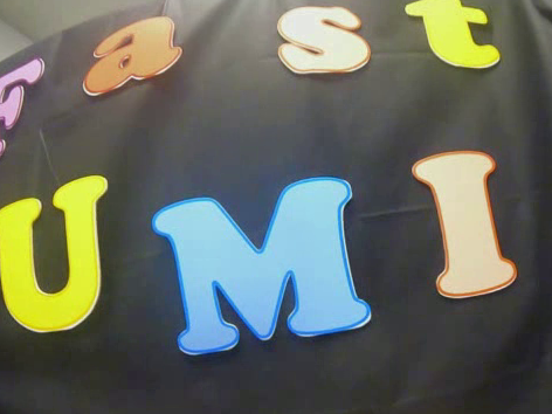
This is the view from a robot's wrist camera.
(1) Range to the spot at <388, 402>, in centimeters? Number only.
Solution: 56
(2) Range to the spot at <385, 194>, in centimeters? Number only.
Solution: 66
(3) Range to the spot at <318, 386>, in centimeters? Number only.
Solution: 58
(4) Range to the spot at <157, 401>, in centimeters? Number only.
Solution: 58
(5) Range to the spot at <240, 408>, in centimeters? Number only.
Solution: 57
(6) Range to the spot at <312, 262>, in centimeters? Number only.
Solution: 63
